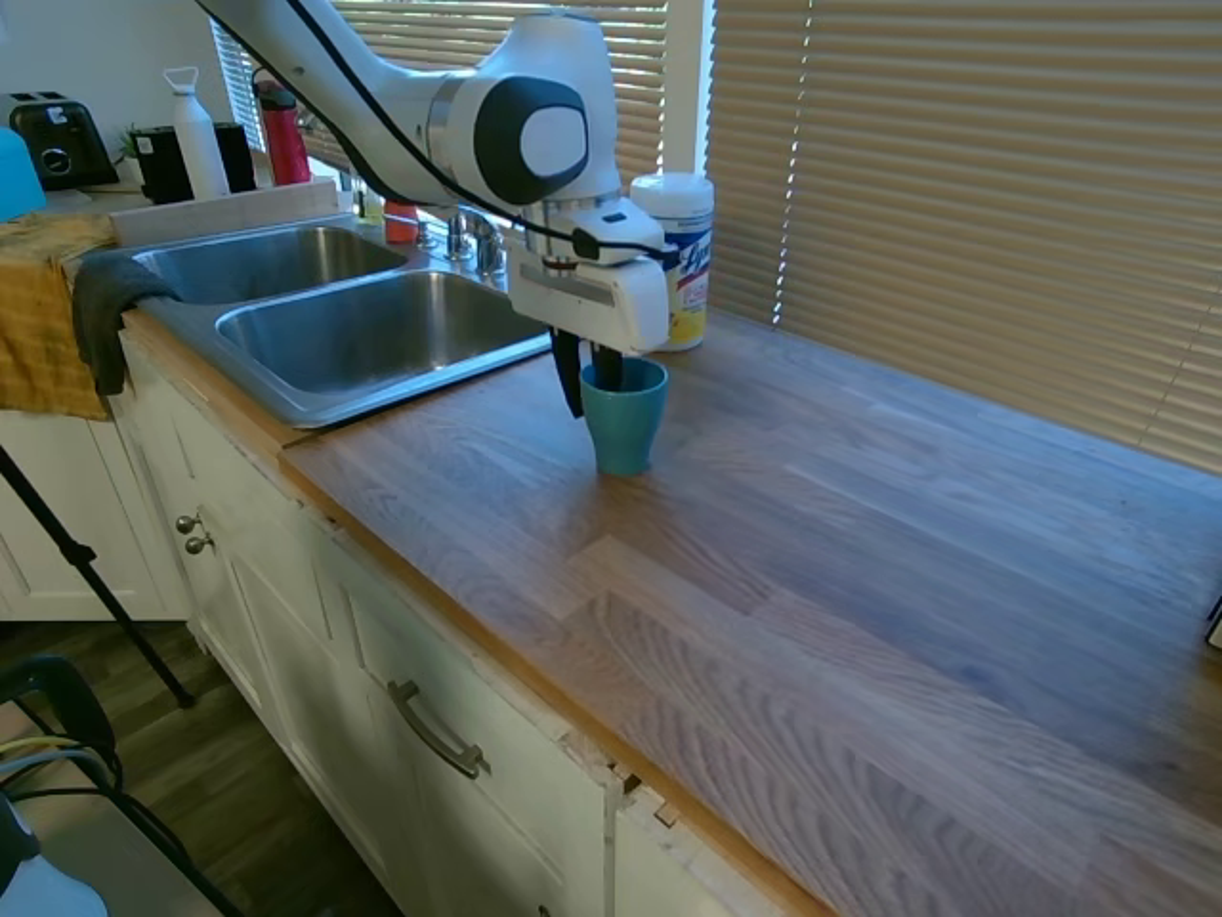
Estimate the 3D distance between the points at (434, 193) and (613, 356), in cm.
20.5
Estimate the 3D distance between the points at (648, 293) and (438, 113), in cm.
20.2
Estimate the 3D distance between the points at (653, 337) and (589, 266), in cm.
7.8
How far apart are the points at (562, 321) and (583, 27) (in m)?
0.238
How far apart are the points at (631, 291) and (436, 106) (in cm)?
19.1
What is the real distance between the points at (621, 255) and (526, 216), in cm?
10.1
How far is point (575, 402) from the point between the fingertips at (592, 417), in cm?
2.5
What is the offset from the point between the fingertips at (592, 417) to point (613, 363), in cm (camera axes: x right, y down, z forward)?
2.1, -4.5, -6.3
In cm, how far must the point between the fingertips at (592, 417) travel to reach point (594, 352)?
8.4
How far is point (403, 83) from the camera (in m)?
0.549
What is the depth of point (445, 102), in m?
0.515
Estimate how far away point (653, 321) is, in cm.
61.8
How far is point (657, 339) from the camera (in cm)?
62.6
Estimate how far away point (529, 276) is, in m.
0.715
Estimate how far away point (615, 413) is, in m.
0.722
